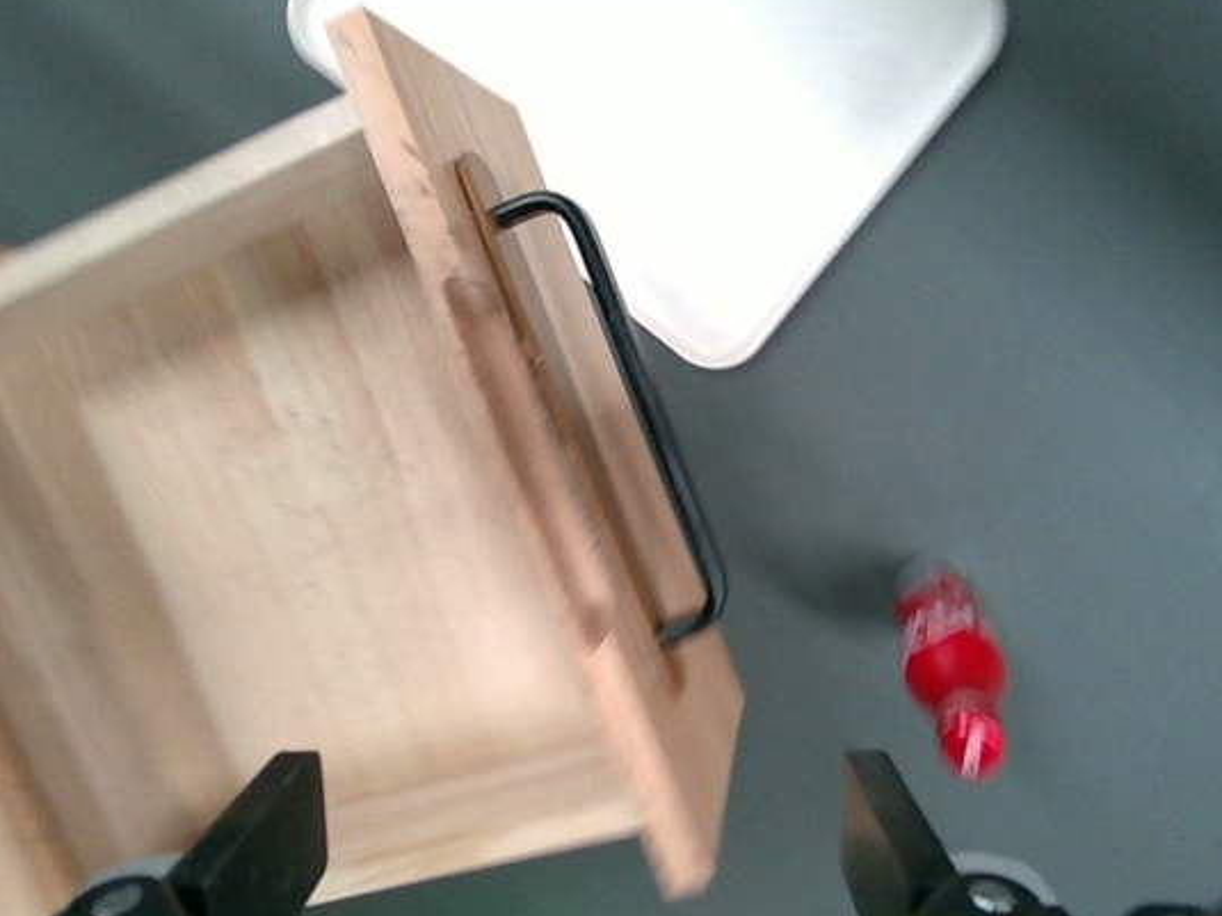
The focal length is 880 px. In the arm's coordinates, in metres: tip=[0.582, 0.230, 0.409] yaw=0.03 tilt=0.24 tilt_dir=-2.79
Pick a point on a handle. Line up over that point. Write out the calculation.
Handle: pixel (540, 202)
Going straight down, the gripper lands at: (769, 413)
Gap right in the image ≈ -0.059 m
Gap up in the image ≈ 0.112 m
Image right, in the arm's axes = (cos(yaw), sin(yaw)) = (cos(0.03), sin(0.03)) = (1.000, 0.030)
Image up, in the arm's axes = (-sin(yaw), cos(yaw)) = (-0.030, 1.000)
Move = gap right × image right + gap up × image up = -0.059 × (1.000, 0.030) + 0.112 × (-0.030, 1.000) = (-0.062, 0.110) m
Goal = tip + move = (0.582, 0.230) + (-0.062, 0.110) = (0.520, 0.340) m
Distance to move = √((-0.062)² + 0.110²) = 0.126 m
Lined up before the move (within 0.02 m)? 0.126 ≥ 0.02, so no
